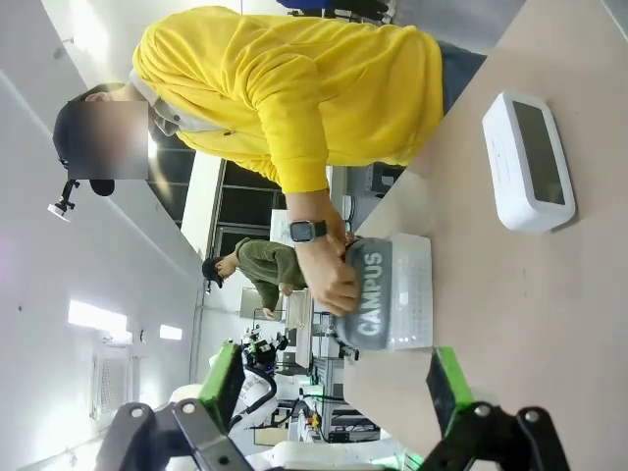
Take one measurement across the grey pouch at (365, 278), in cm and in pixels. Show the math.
Real span ≈ 20.1 cm
Endpoints: (359, 349), (369, 238)
Span in pixels = √((369 − 359)² + (349 − 238)²) = 111 px
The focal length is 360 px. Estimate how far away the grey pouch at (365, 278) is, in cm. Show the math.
Depth = focal length × real span / span in pixels = 360 × 20.1 / 111 = 65.2 cm
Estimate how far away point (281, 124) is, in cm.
55.2
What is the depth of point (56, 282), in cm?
184.2
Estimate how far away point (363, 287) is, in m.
0.627
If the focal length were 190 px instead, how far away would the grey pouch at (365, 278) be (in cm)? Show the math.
Depth = focal length × real span / span in pixels = 190 × 20.1 / 111 = 34.4 cm
